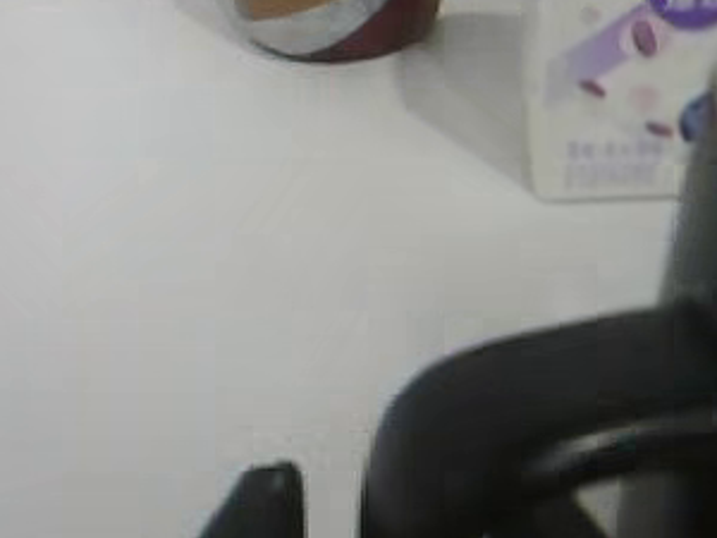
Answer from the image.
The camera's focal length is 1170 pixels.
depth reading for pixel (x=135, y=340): 21.3 centimeters
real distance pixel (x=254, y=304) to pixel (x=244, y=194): 4.0 centimeters
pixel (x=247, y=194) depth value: 25.2 centimeters
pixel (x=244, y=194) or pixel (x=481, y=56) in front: pixel (x=244, y=194)
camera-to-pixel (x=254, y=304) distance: 21.9 centimeters
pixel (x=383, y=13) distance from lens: 29.5 centimeters
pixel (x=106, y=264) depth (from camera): 23.3 centimeters
